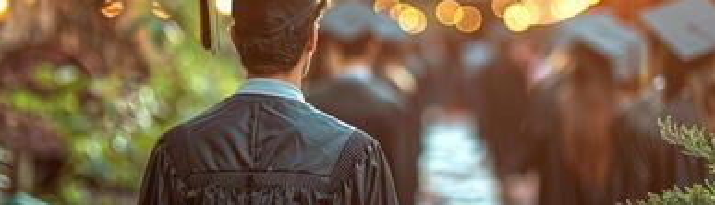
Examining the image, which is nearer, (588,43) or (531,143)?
(588,43)

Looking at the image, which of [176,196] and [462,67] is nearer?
[176,196]

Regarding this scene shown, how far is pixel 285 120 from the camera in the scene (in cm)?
401

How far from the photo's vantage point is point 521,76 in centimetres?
2149

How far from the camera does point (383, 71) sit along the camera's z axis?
44.4 feet

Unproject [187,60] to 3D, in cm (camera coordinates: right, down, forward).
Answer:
(-113, -28, 1200)

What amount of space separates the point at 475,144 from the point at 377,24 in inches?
692

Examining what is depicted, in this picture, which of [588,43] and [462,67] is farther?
[462,67]

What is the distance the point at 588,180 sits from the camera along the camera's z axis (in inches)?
370

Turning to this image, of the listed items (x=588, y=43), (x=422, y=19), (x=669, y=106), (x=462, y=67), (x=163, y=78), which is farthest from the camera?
(x=422, y=19)

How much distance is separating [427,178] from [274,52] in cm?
1649

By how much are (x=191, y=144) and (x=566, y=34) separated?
275 inches

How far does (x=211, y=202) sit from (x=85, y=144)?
589 centimetres

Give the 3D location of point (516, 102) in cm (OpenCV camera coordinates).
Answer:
(185, 0, 2109)

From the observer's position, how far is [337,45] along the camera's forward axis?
29.7ft

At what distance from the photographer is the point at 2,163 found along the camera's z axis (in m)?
9.40

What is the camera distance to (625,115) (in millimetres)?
8216

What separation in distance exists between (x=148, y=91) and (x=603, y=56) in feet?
9.14

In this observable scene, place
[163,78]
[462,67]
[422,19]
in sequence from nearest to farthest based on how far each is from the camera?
1. [163,78]
2. [462,67]
3. [422,19]

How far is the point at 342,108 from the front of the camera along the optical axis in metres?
8.48

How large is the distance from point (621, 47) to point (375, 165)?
658 cm

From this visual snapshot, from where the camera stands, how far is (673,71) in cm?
751

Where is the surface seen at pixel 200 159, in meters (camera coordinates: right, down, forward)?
(-0.35, 0.13, 3.99)
